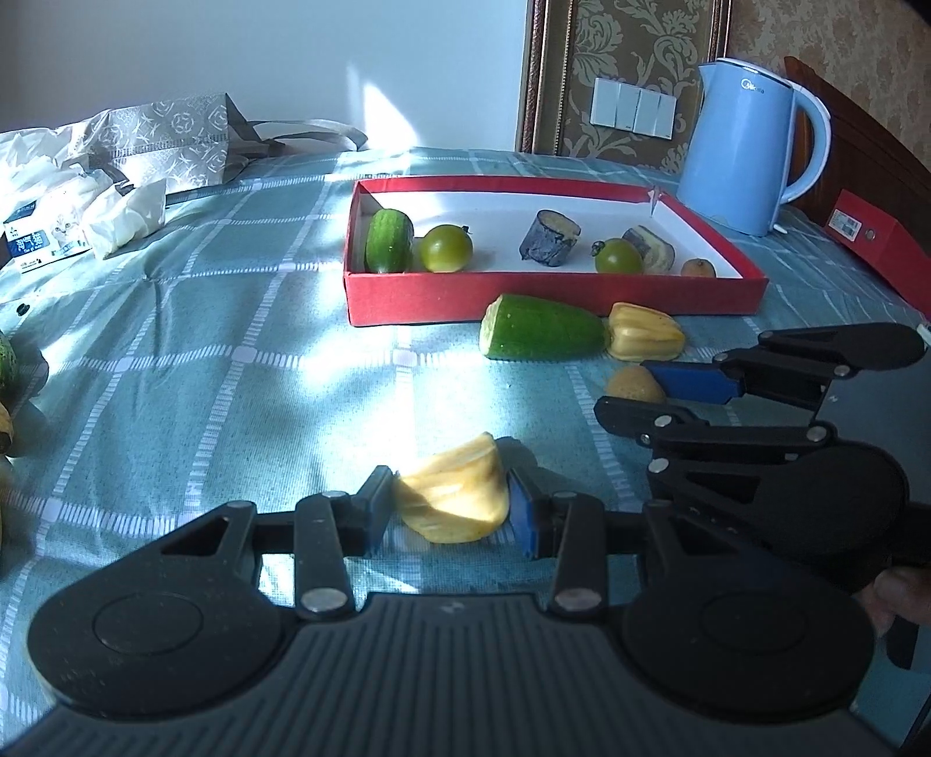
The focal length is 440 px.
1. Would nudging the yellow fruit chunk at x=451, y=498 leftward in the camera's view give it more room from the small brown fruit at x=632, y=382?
Yes
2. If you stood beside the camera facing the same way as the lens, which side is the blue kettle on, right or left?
Right
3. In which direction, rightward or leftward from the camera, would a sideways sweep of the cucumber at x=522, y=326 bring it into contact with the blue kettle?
Rightward
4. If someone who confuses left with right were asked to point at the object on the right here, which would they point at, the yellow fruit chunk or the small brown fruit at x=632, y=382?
The yellow fruit chunk
